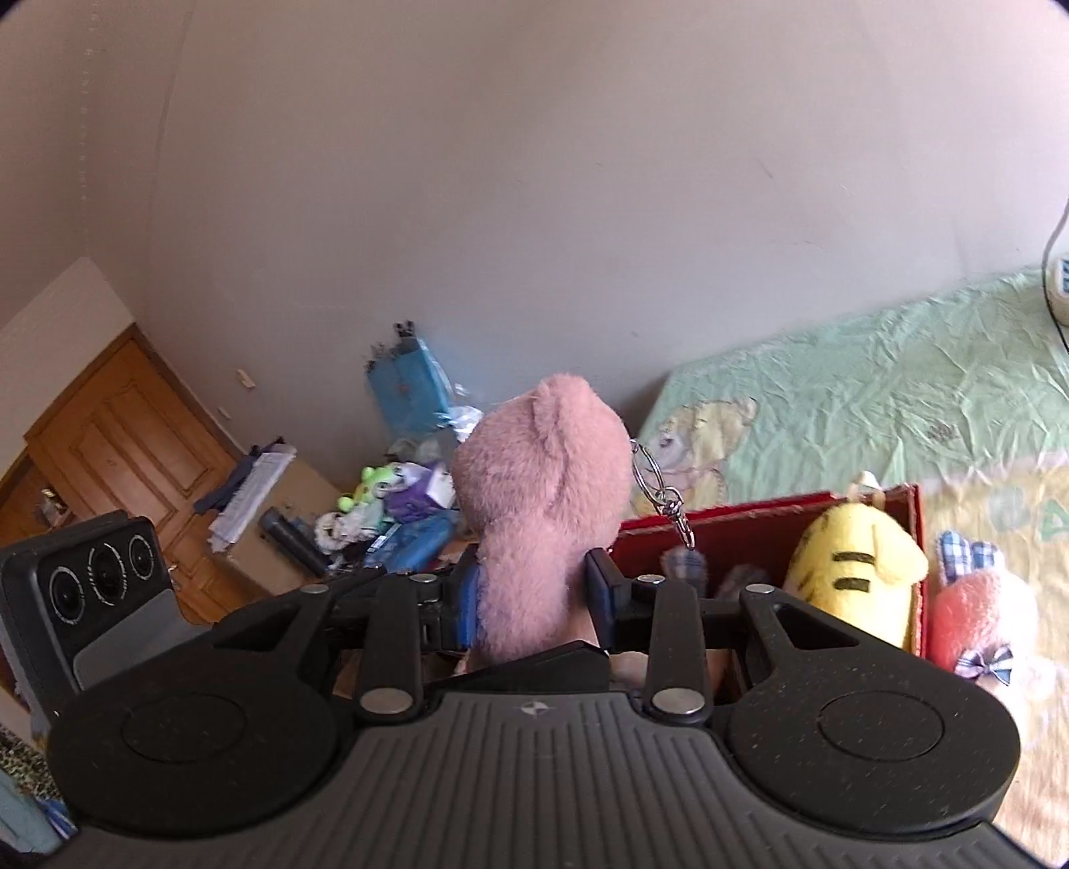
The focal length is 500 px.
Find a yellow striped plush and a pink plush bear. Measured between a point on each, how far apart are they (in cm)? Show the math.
Yellow striped plush: pixel (856, 569), depth ≈ 17.0 cm
Pink plush bear: pixel (542, 509), depth ≈ 12.7 cm
Offset in the image plane ≈ 13.5 cm
Depth offset = 17.0 − 12.7 = 4.3 cm
Total distance = √(offset in the image plane² + depth offset²) = √(13.5² + 4.3²) = 14.2 cm
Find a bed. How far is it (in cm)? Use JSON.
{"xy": [869, 395], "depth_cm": 43.7}
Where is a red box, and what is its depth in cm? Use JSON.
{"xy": [755, 519], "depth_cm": 27.4}
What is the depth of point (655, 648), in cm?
7.0
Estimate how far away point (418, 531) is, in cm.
84.0
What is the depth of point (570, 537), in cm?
12.6
